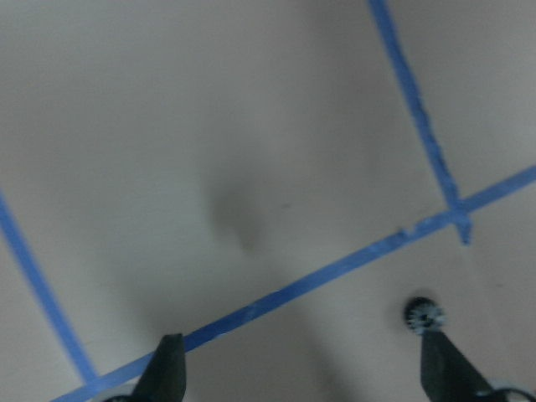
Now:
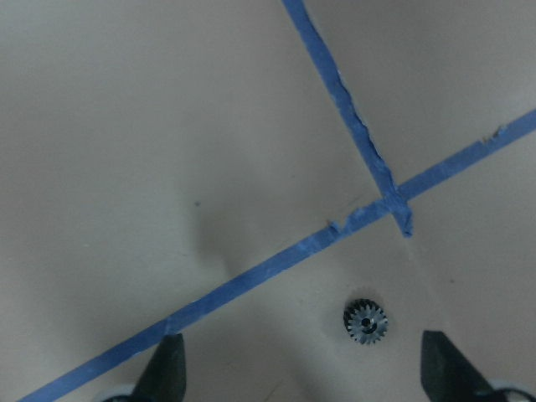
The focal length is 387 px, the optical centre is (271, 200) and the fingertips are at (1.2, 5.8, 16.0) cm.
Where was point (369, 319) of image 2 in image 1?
[426, 315]
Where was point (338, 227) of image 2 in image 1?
[406, 233]
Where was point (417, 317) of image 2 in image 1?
[468, 315]
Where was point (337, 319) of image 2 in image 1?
[397, 314]
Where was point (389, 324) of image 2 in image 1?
[444, 320]
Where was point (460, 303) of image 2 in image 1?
[506, 305]
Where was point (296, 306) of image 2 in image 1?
[363, 301]
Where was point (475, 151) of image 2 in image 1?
[530, 174]
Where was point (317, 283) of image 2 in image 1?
[384, 281]
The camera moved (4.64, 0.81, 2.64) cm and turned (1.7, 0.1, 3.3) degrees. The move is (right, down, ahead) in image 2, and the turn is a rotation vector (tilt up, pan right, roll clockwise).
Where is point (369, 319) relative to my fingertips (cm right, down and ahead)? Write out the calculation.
Match in image 1: (426, 315)
Lens distortion: small
Without the rotation = (426, 315) rotated by (-1.7, -0.1, -3.3) degrees = (433, 318)
Disparity in x = 433 - 369 = 64 px
Pixels from centre = 433 - 271 = 162 px
Depth = (focal length · move right - pixels from centre · move ahead) / disparity = (387 · 4.64 - 162 · 2.64) / 64 = (1795.68 - 427.68) / 64 = 1368 / 64 = 21.4 cm
Right of the camera = (x - centre x) · depth / focal length = (369 - 271) · 21.4 / 387 = 5.4 cm
Down from the camera = (y - centre y) · depth / focal length = (319 - 200) · 21.4 / 387 = 6.6 cm
Offset = (right, down, depth) - fingertips = (5.4, 6.6, 21.4) - (1.2, 5.8, 16.0) = (4.2, 0.8, 5.4) cm
Between the fingers? no
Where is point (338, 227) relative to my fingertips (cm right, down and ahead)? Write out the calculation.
Match in image 1: (406, 233)
Lens distortion: small
Without the rotation = (406, 233) rotated by (-1.7, -0.1, -3.3) degrees = (408, 237)
Disparity in x = 408 - 338 = 70 px
Pixels from centre = 408 - 271 = 137 px
Depth = (focal length · move right - pixels from centre · move ahead) / disparity = (387 · 4.64 - 137 · 2.64) / 70 = (1795.68 - 361.68) / 70 = 1434 / 70 = 20.5 cm
Right of the camera = (x - centre x) · depth / focal length = (338 - 271) · 20.5 / 387 = 3.5 cm
Down from the camera = (y - centre y) · depth / focal length = (227 - 200) · 20.5 / 387 = 1.4 cm
Offset = (right, down, depth) - fingertips = (3.5, 1.4, 20.5) - (1.2, 5.8, 16.0) = (2.3, -4.4, 4.5) cm
Between the fingers? no
